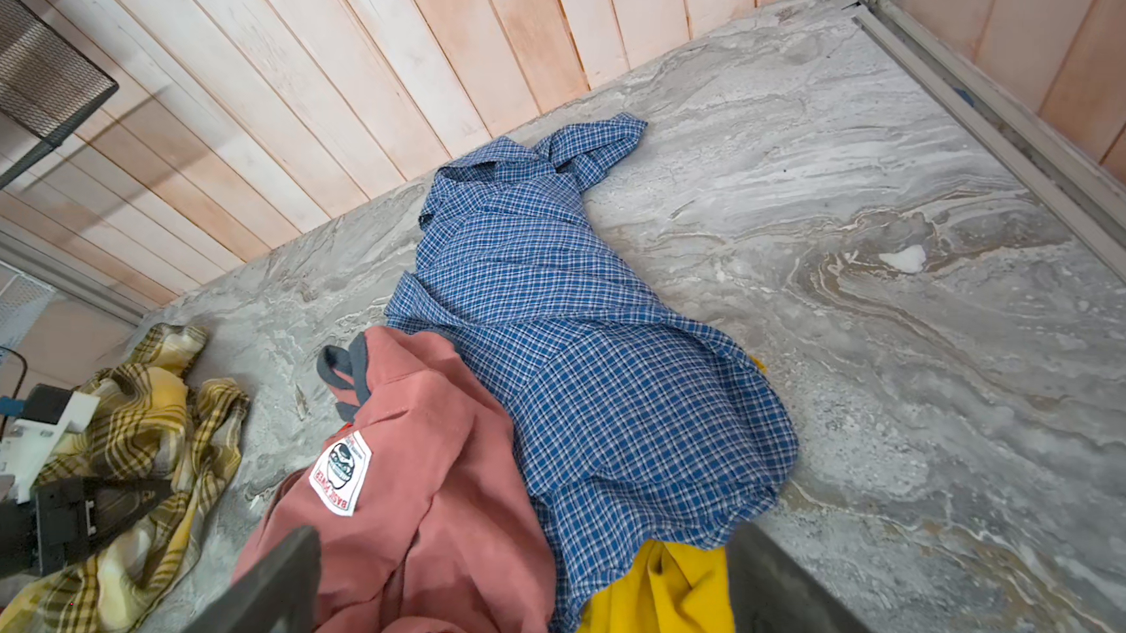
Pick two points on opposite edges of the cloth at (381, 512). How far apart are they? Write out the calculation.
Physical span ≈ 14.5 cm
Opposite edges: (267, 512), (533, 512)
Span in pixels = 533 − 267 = 266 px
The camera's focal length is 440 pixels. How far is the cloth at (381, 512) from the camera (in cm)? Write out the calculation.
Depth = focal length × physical span ÷ span in pixels = 440 × 14.5 ÷ 266 = 24.0 cm
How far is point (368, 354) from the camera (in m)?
0.309
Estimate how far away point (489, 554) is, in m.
0.224
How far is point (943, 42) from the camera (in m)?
0.384
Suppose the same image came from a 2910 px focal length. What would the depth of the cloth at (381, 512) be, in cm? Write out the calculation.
Depth = focal length × physical span ÷ span in pixels = 2910 × 14.5 ÷ 266 = 158.6 cm
